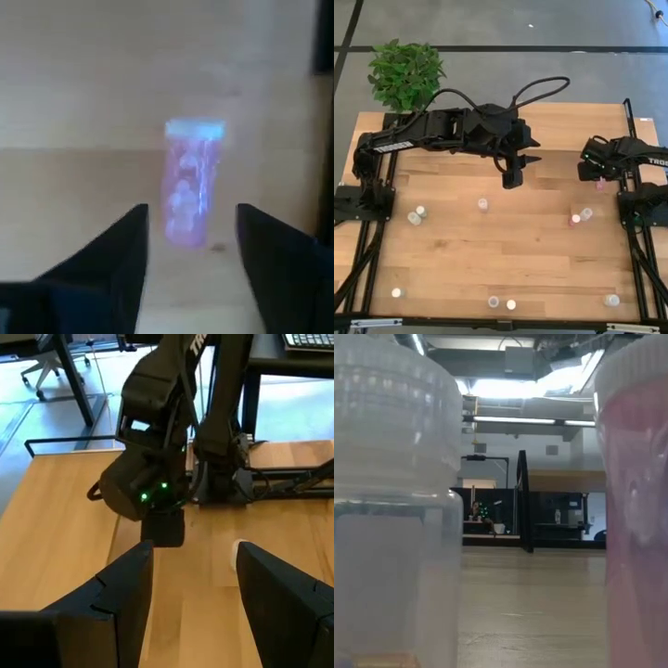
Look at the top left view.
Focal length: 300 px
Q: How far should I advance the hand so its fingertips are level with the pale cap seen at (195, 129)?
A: 5.2cm
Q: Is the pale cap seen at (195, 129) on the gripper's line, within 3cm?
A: Yes
